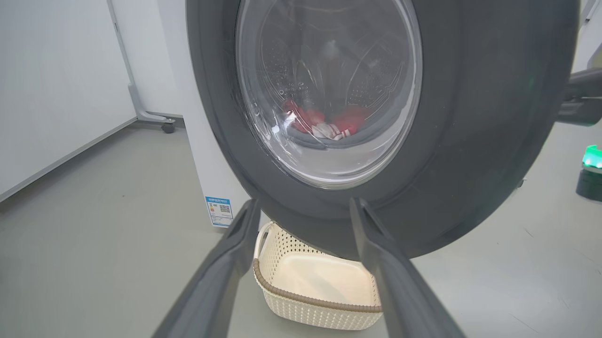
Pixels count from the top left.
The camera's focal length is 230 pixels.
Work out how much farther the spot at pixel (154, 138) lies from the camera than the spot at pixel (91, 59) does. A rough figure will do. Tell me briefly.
Something like 0.25 m.
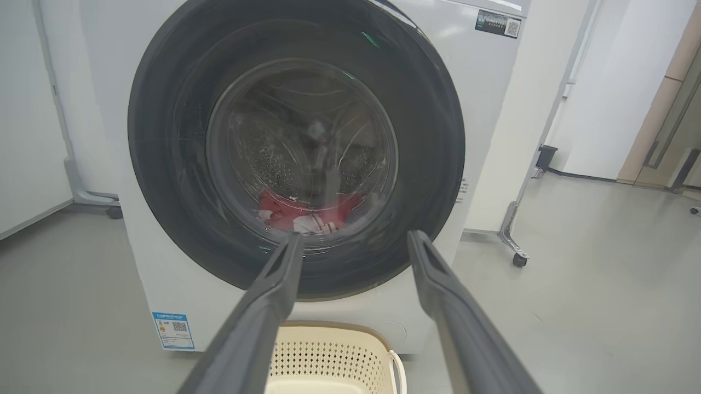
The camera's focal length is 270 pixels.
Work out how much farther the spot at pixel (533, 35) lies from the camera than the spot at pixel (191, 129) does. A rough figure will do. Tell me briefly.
Something like 0.48 m.
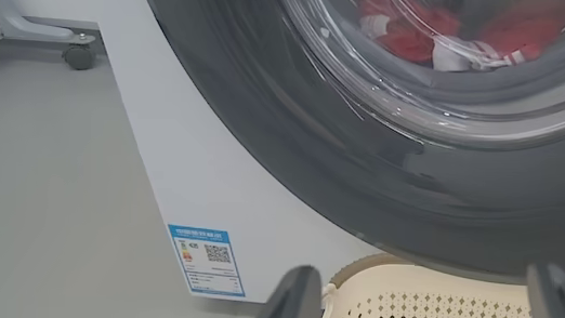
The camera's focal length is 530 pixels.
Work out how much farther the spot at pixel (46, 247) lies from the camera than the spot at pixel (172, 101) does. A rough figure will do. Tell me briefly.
Something like 0.29 m.
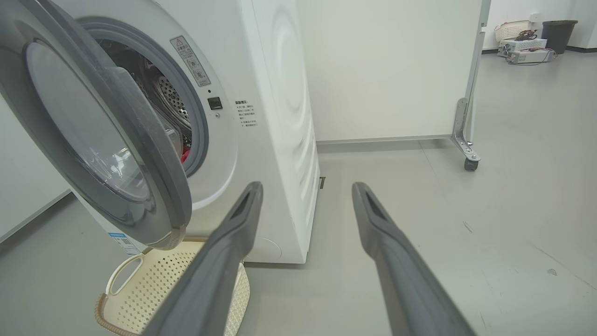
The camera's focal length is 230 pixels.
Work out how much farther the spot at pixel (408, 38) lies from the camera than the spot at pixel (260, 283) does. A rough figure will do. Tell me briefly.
Something like 0.15 m.
